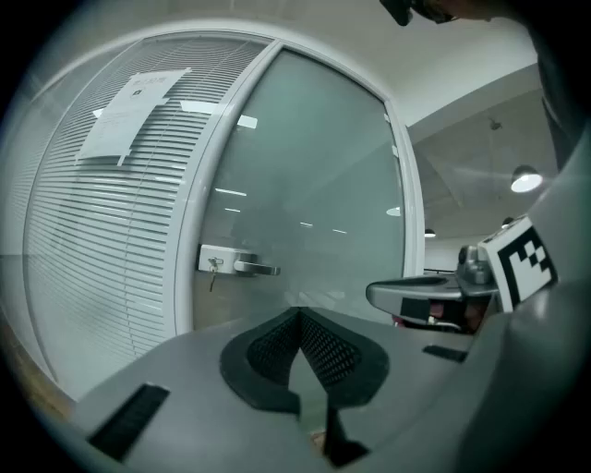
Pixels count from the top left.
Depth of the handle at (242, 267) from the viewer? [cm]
Maybe 31.6 cm.
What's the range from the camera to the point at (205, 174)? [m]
About 0.300 m.
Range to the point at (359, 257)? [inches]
21.0 in.
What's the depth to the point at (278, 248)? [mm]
411 mm, roughly.
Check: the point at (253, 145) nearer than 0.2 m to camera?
No
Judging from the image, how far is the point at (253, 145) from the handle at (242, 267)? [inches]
14.9 in or so.
